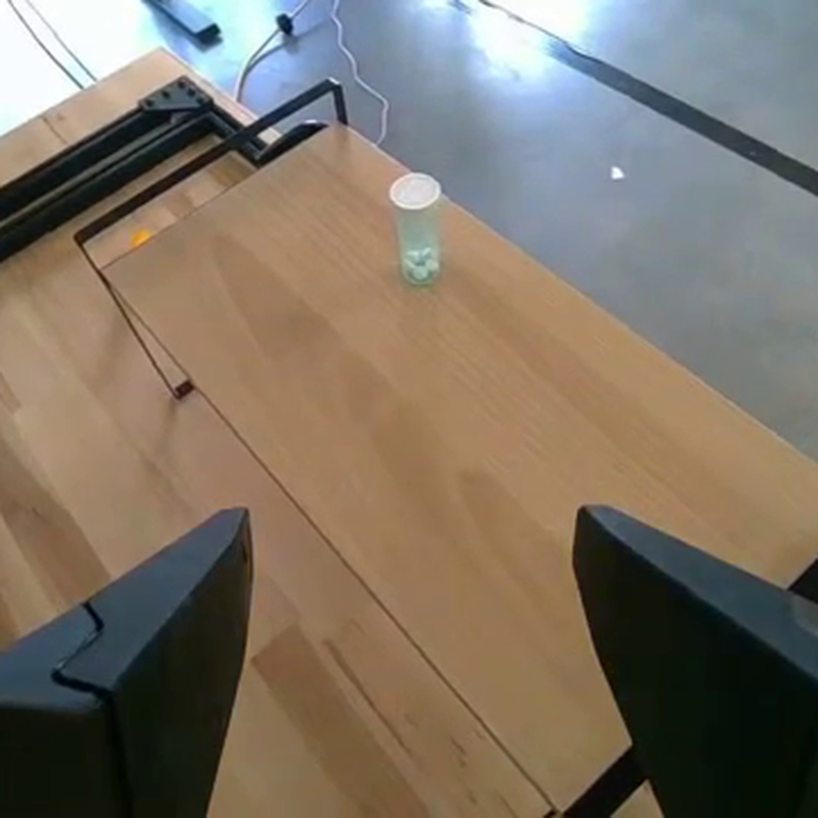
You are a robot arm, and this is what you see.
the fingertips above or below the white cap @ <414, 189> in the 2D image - Below.
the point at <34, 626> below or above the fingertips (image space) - Below.
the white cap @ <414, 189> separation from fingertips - 31 cm.
